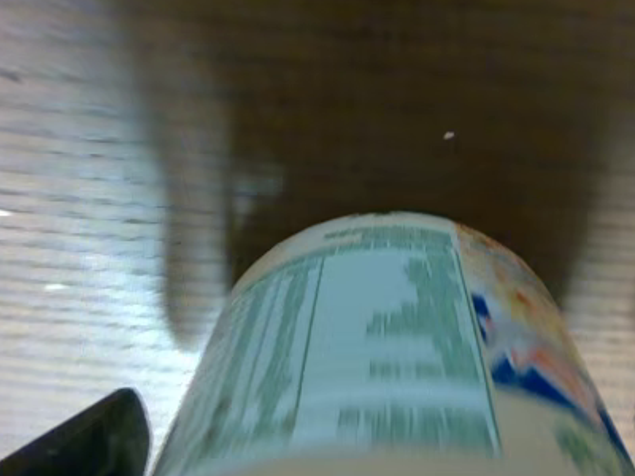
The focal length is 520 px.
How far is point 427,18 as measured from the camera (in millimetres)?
74

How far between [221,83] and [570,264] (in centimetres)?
7.0

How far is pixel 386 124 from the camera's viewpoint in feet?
0.271

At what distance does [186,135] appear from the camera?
8.8 cm

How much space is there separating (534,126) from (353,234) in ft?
0.113

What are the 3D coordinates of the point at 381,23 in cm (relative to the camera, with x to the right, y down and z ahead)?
(1.0, -3.2, 7.5)

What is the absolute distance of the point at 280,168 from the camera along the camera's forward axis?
0.089 m

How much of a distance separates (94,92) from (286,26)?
33mm

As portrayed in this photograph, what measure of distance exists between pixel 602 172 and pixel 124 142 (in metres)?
0.081

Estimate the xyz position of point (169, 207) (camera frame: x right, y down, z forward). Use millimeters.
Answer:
(-26, -6, 95)

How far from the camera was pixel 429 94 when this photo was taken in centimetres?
7.9

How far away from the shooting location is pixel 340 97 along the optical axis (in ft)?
0.267

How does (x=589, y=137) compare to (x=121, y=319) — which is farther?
(x=121, y=319)

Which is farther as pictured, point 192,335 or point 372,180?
point 192,335

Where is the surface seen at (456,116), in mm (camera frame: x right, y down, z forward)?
(22, -20, 81)

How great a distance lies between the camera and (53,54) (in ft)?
0.273

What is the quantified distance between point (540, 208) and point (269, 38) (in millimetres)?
54

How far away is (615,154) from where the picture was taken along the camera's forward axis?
81 millimetres

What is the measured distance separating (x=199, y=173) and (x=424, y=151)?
0.039 m

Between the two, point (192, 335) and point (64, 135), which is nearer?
point (64, 135)

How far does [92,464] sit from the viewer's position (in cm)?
8.6
